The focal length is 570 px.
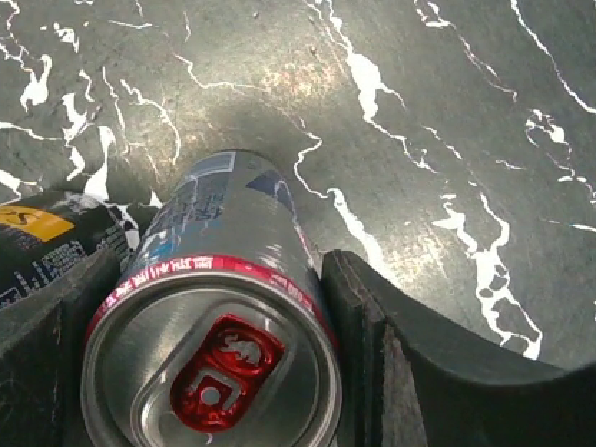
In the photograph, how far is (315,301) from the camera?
116 mm

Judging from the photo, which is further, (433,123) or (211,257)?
(433,123)

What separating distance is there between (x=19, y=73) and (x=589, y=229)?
0.826 feet

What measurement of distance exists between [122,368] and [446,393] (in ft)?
0.217

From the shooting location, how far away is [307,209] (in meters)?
0.242

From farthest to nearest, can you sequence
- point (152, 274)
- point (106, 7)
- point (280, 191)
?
point (106, 7) > point (280, 191) > point (152, 274)

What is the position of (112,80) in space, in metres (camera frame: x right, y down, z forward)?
(-0.077, -0.059, 0.226)

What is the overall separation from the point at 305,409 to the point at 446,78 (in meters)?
0.170

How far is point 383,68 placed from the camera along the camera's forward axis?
0.234 m

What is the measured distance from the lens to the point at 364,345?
10.3cm

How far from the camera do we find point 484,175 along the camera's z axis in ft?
0.805

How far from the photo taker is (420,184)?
9.60 inches

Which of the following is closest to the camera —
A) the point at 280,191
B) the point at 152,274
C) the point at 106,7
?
the point at 152,274

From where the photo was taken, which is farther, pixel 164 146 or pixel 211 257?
pixel 164 146

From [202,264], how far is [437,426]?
5.4 cm

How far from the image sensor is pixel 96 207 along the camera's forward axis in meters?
0.219

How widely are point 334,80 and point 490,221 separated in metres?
0.090

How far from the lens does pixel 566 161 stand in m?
0.247

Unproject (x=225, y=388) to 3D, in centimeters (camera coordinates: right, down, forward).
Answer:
(-1.4, 3.2, 10.9)

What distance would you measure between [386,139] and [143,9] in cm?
11.4

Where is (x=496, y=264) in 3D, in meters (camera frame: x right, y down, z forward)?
(0.086, 0.017, 0.252)

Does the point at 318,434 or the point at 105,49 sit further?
the point at 105,49

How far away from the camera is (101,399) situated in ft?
0.351
